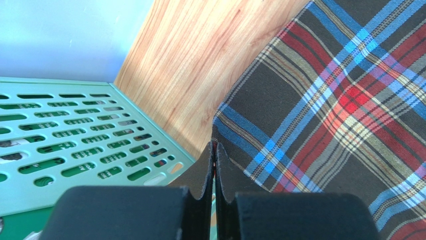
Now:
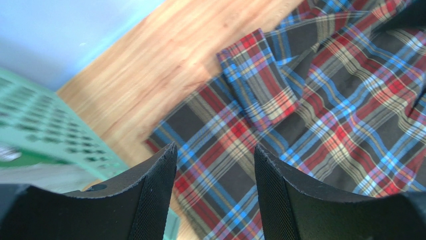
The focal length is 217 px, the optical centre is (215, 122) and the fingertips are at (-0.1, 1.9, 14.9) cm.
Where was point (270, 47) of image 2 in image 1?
out of view
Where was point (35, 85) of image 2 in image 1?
[84, 85]
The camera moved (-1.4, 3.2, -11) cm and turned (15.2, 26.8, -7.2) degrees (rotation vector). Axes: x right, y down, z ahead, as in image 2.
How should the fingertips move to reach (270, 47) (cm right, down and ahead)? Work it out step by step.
Same point in image 1: out of view, so can't triangulate
Depth by eye ~ 32.6 cm
Right of the camera = (x - centre x) * depth / focal length = (270 - 215) * 32.6 / 217 = 8.3 cm
Down from the camera = (y - centre y) * depth / focal length = (47 - 122) * 32.6 / 217 = -11.3 cm
From the fingertips = (right, down, depth) - fingertips = (8.3, -11.3, 32.6) - (-0.1, 1.9, 14.9) = (8.4, -13.2, 17.7) cm
If I closed now, would that point be between the fingertips? no
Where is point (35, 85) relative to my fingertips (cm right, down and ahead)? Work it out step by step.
Same point in image 1: (84, 85)
Lens distortion: small
With the camera's turn undone = (84, 85) rotated by (-15.2, -26.8, 7.2) degrees = (-115, 106)
Shift in x = -115 - 35 = -150 px
Pixels from centre = -115 - 215 = -330 px
Depth = (focal length * move right - pixels from centre * move ahead) / shift = (217 * (-1.4) - (-330) * (-11)) / (-150) = (-303.8 - 3630) / (-150) = -3933.8 / (-150) = 26.2 cm
Right of the camera ~ -22.2 cm
Down from the camera ~ -4.5 cm
From the fingertips = (right, down, depth) - fingertips = (-22.2, -4.5, 26.2) - (-0.1, 1.9, 14.9) = (-22.1, -6.4, 11.3) cm
If I closed now, would that point be between the fingertips? no
